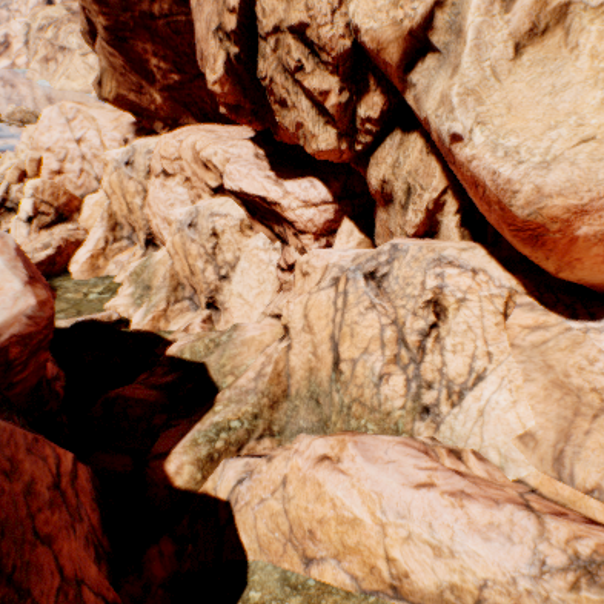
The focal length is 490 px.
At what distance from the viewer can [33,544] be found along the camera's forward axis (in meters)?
8.10

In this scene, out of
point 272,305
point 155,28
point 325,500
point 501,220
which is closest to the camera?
point 325,500

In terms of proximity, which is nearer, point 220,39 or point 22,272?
point 22,272

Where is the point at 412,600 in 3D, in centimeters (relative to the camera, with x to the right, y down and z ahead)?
(218, 585, 954)

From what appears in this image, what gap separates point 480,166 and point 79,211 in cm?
3560

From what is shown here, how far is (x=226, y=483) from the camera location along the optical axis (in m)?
13.3

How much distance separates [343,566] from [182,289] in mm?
21532

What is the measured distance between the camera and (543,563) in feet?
28.4

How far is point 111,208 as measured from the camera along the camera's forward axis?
122ft

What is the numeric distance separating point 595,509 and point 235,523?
8310 mm

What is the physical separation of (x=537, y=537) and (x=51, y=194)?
1517 inches

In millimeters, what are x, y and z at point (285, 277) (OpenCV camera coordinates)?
(-820, -1208, 24672)

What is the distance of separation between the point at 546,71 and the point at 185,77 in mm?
24385

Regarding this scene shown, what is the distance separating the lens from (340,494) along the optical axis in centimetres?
1093

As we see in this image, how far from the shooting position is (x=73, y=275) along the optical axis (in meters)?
35.8

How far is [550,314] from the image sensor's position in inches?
517

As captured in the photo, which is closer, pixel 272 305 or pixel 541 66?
pixel 541 66

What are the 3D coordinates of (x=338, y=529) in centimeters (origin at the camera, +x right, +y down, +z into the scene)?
(81, 493, 1058)

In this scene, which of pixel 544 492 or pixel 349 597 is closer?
pixel 349 597

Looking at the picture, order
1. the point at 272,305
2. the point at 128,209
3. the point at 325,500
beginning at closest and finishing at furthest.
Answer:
the point at 325,500 → the point at 272,305 → the point at 128,209

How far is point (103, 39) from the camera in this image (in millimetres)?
29778

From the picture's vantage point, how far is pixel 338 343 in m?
15.2

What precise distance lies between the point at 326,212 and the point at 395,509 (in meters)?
14.6
